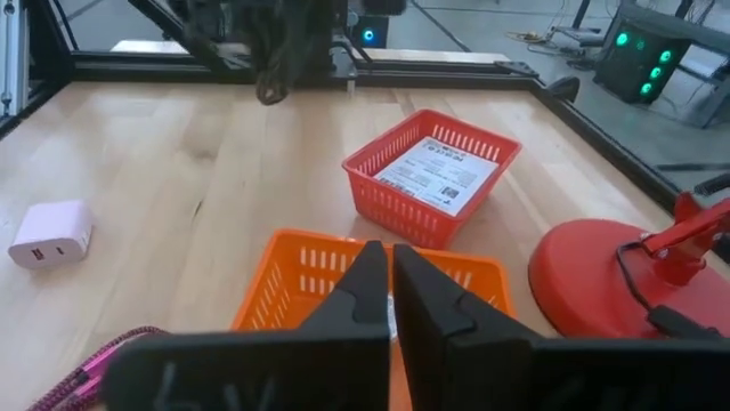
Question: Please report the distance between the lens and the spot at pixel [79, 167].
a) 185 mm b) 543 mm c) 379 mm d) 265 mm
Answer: c)

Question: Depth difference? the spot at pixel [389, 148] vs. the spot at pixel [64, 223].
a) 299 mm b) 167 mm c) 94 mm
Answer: c)

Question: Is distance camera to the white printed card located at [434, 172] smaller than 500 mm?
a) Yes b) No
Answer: a)

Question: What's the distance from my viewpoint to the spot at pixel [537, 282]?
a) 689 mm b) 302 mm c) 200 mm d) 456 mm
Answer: b)

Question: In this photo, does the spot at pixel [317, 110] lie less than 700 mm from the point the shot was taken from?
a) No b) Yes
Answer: b)

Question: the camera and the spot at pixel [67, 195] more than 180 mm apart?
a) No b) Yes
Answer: b)

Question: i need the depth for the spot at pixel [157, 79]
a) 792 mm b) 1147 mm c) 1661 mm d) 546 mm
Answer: d)

